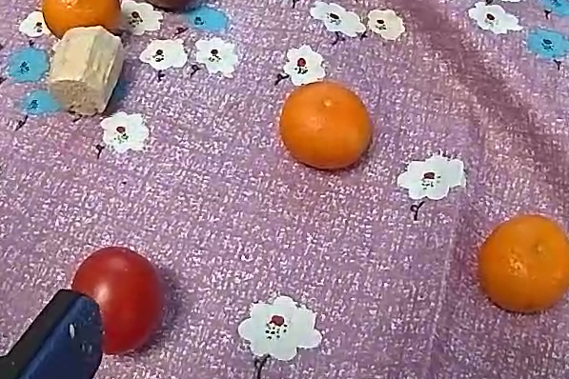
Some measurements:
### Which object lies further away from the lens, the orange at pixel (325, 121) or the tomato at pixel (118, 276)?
the orange

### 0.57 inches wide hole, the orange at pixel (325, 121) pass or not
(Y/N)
N

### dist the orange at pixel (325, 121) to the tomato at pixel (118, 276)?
4 inches

